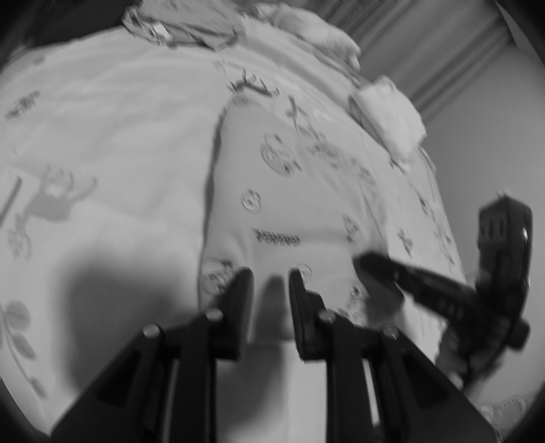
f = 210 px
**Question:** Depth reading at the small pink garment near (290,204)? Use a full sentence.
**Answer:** The small pink garment near (290,204) sits 15.3 cm from the camera.

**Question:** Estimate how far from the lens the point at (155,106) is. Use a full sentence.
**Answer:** The point at (155,106) has a depth from the camera of 16.4 cm.

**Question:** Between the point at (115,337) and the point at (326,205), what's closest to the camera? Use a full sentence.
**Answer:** Of the point at (326,205) and the point at (115,337), the one nearer the lens is the point at (115,337).

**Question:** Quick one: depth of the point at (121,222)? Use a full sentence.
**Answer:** The distance from the camera to the point at (121,222) comes out to 10.4 cm.

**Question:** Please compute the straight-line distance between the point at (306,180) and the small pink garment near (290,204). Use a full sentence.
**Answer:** The 3D distance between the point at (306,180) and the small pink garment near (290,204) comes to 4.1 cm.

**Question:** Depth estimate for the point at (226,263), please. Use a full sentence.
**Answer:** The camera is separated from the point at (226,263) by 12.0 cm.

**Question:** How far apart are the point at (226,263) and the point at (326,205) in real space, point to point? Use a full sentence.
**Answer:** Taking depth into account, the point at (226,263) and the point at (326,205) are 10.0 cm apart.

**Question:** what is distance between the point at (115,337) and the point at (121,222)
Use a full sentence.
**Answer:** The distance from the point at (115,337) to the point at (121,222) is 6.9 cm.

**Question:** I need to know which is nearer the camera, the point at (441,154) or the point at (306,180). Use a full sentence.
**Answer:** The nearer to the camera, of the point at (441,154) and the point at (306,180), is the point at (306,180).

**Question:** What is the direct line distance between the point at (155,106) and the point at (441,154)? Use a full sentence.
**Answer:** The distance of the point at (155,106) from the point at (441,154) is about 173.5 cm.

